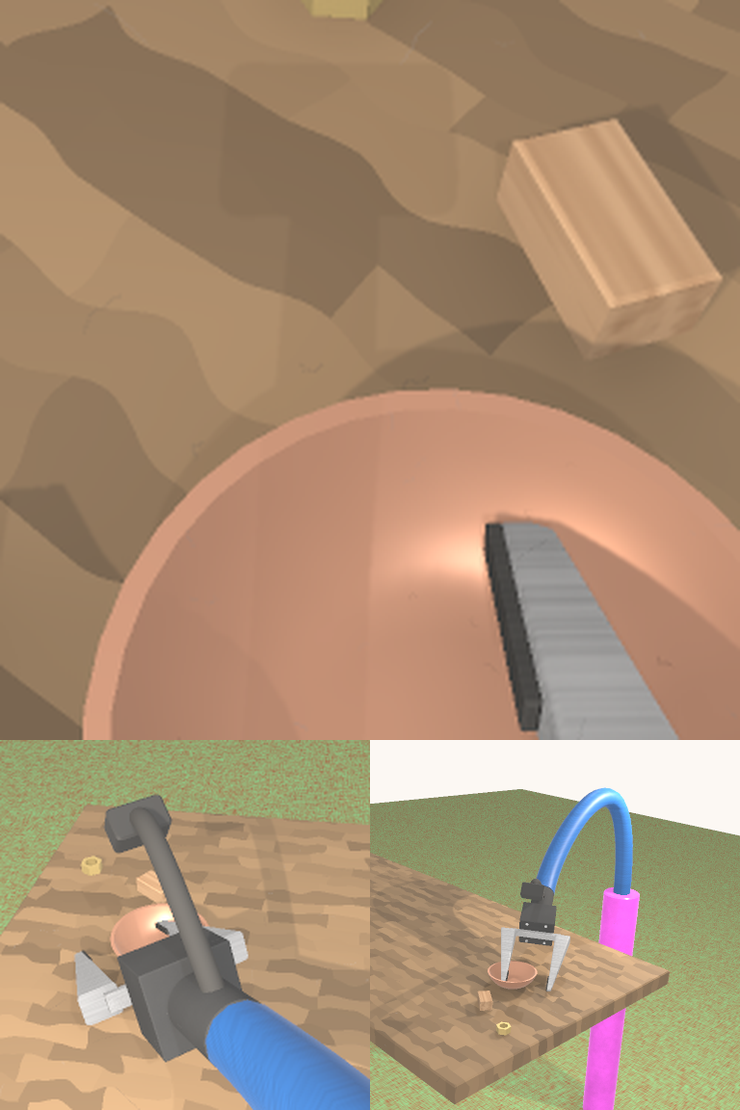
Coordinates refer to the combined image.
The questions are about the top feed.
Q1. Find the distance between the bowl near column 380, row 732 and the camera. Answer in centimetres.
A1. 14.0 cm

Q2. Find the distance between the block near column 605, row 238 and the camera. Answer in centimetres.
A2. 16.9 cm

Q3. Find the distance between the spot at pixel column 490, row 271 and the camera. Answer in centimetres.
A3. 18.5 cm

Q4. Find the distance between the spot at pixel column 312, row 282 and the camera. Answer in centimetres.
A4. 18.0 cm

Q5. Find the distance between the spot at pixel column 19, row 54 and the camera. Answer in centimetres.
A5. 20.2 cm

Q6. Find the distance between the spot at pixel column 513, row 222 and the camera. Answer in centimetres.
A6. 18.8 cm

